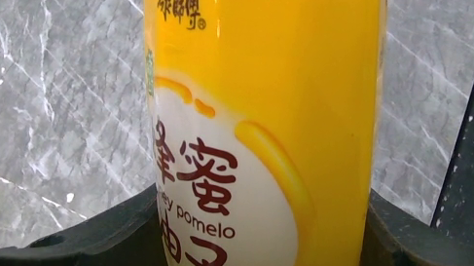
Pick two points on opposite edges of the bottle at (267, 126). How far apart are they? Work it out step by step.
Physical size ~ 4.2 cm
Endpoints: (154, 126), (374, 126)
Size in the image = 374 - 154 = 220 px
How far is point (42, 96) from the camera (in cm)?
31.0
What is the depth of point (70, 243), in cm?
7.4
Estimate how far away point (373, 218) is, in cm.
9.3
